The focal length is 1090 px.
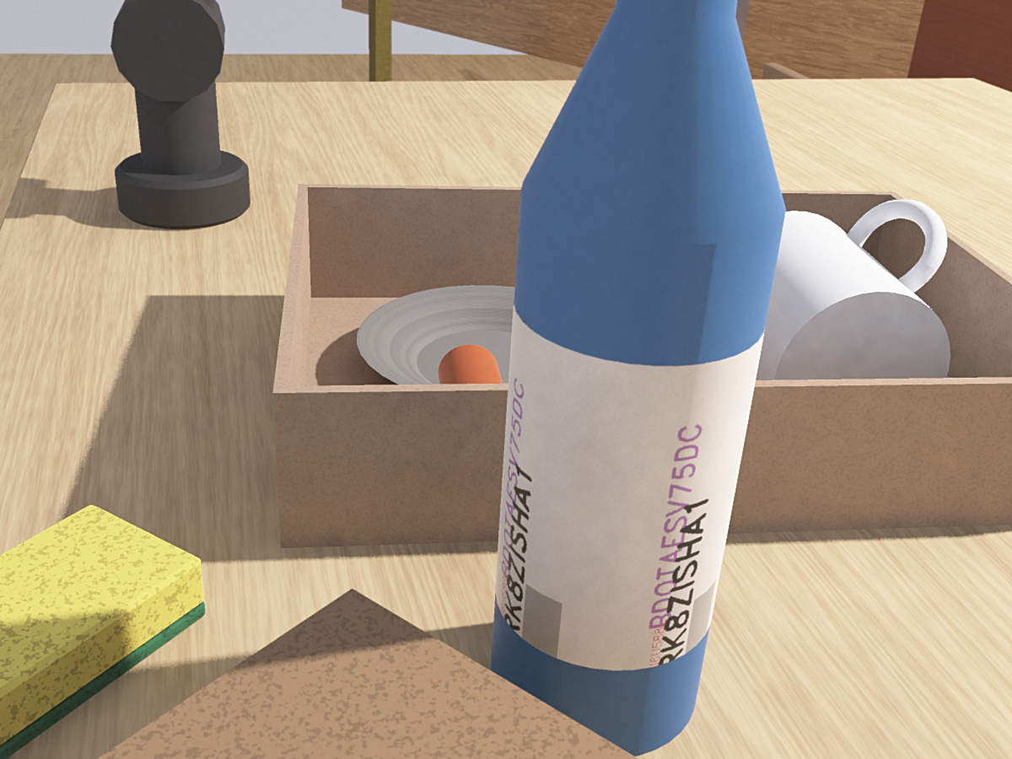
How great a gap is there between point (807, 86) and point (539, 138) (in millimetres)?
447

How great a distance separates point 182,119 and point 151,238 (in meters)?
0.086

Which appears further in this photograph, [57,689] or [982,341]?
[982,341]

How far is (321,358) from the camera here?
61.1 cm

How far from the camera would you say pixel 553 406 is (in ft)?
1.036

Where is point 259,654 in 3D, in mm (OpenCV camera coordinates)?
(-70, 78, 309)

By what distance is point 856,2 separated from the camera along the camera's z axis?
12.636ft

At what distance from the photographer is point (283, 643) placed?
314mm

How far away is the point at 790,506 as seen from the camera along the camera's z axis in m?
0.486

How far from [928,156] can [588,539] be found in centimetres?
87.8

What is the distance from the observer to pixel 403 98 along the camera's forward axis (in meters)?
1.157

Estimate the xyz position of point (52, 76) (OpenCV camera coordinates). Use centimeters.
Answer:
(-171.7, -114.8, 412.7)

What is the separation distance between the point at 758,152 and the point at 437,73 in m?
4.415

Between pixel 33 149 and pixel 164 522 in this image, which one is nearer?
pixel 164 522

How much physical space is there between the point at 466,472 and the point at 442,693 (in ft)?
0.535

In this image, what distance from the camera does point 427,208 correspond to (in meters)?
0.665

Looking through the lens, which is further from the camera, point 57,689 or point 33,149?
point 33,149

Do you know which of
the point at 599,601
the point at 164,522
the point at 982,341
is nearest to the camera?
the point at 599,601

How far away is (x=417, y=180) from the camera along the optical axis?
0.914m

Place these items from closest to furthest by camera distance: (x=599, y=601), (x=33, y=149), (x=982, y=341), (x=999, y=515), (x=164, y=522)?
1. (x=599, y=601)
2. (x=164, y=522)
3. (x=999, y=515)
4. (x=982, y=341)
5. (x=33, y=149)

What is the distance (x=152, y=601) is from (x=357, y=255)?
0.324 metres

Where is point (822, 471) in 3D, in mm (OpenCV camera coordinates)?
(139, 40, 479)

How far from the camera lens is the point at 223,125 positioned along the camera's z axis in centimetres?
102.8
